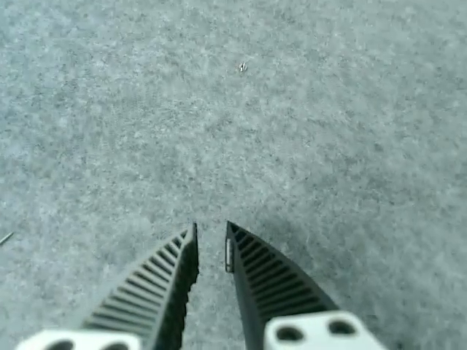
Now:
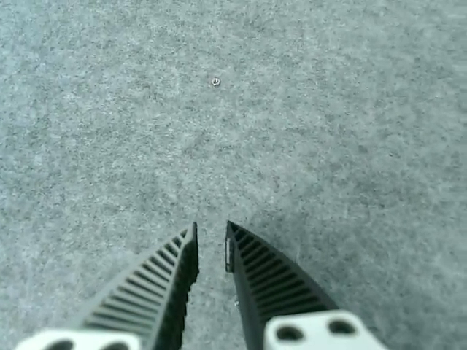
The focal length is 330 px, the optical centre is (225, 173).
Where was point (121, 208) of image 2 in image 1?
[140, 177]
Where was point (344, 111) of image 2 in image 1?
[364, 109]
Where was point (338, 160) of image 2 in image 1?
[354, 155]
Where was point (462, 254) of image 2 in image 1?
[462, 256]
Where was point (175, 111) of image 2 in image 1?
[201, 91]
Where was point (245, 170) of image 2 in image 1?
[264, 155]
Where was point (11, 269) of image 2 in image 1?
[27, 223]
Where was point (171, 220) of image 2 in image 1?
[187, 194]
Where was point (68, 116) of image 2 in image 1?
[96, 83]
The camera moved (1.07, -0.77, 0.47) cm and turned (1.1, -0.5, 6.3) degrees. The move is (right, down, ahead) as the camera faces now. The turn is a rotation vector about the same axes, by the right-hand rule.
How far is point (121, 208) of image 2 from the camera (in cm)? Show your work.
In image 1: (140, 177)
Lens distortion: small
With the camera's turn undone = (140, 177) rotated by (-1.1, 0.5, -6.3) degrees = (144, 192)
Parallax in x = 144 - 121 = 23 px
Pixels from centre = 144 - 225 = -81 px
Depth = (focal length × move right - pixels from centre × move ahead) / parallax = (330 × 1.07 - (-81) × 0.47) / 23 = (353.1 - (-38.07)) / 23 = 391.17 / 23 = 17.0 cm
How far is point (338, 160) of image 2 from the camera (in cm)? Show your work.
In image 1: (354, 155)
Lens distortion: small
With the camera's turn undone = (354, 155) rotated by (-1.1, 0.5, -6.3) degrees = (355, 147)
Parallax in x = 355 - 338 = 17 px
Pixels from centre = 355 - 225 = 130 px
Depth = (focal length × move right - pixels from centre × move ahead) / parallax = (330 × 1.07 - 130 × 0.47) / 17 = (353.1 - 61.1) / 17 = 292 / 17 = 17.2 cm
